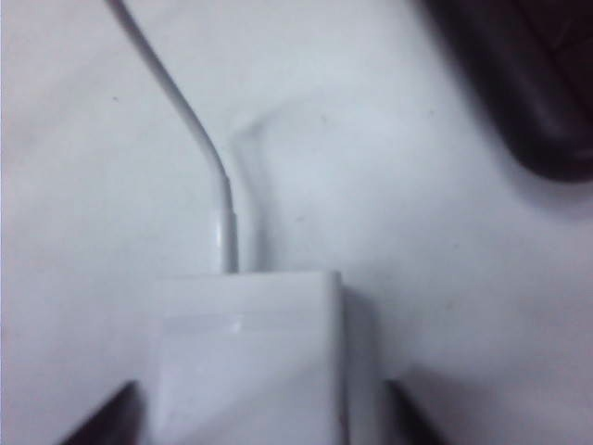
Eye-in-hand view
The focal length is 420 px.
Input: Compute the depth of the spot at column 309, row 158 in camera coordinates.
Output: 13.0cm
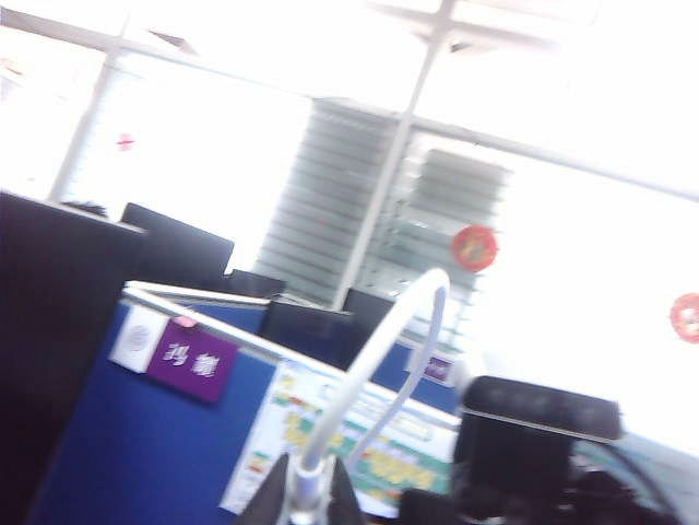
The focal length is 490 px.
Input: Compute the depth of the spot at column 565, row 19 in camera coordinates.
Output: 206.9cm
